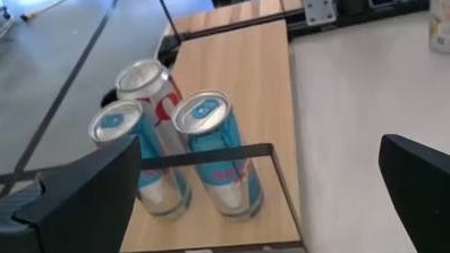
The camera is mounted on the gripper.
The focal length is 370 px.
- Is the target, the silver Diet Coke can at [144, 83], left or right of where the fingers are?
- That's left.
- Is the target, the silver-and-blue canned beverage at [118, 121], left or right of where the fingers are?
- That's left.
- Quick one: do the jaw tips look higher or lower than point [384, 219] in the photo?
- The jaw tips are higher in the photo.
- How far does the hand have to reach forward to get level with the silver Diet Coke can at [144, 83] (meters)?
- Still 0.273 meters.
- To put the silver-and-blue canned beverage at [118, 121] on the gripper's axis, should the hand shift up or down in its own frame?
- Move down.
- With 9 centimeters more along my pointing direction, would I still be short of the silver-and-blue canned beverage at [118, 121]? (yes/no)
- yes
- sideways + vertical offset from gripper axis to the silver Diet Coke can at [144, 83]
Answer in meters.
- It's 0.099 meters to the left and 0.075 meters down.
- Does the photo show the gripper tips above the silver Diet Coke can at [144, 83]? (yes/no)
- No.
